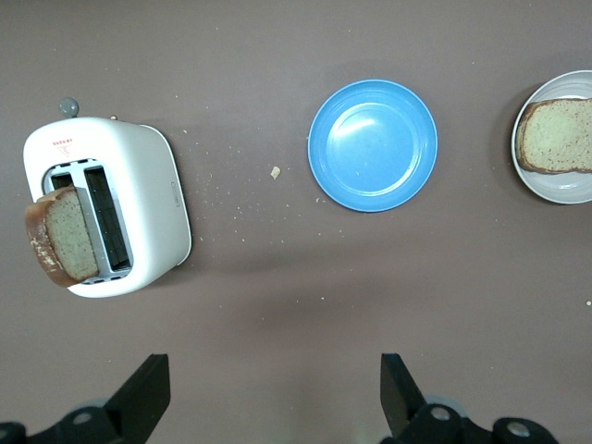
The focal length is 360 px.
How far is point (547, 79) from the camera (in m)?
0.552
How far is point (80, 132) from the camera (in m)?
0.415
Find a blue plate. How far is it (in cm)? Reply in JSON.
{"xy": [373, 138], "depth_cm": 56.2}
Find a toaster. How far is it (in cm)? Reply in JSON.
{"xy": [117, 162], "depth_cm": 42.3}
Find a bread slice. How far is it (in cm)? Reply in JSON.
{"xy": [56, 227], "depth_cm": 38.2}
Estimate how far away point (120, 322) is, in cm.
63.1
